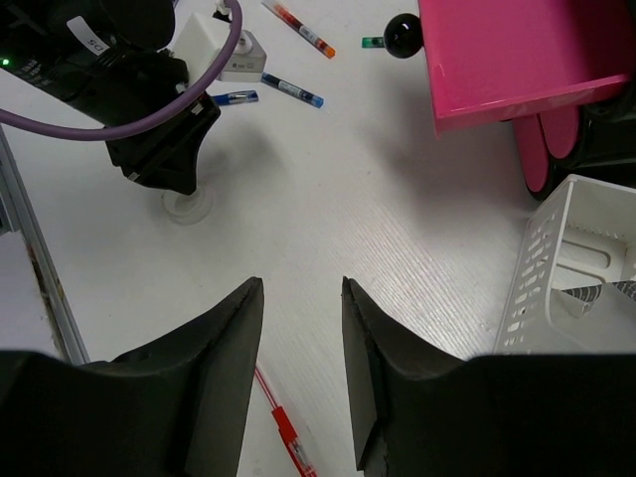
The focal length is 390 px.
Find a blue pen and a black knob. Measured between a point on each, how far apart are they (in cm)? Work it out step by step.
Blue pen: at (239, 96), depth: about 45.8 cm
Black knob: at (402, 32), depth: about 28.5 cm
Difference across the image: about 15.6 cm
Depth difference = 45.8 - 28.5 = 17.3 cm
Straight-line distance = sqrt(difference across the image^2 + depth difference^2) = sqrt(15.6^2 + 17.3^2) = 23.3 cm
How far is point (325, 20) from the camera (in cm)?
48.1
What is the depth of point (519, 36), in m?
0.27
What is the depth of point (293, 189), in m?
0.41
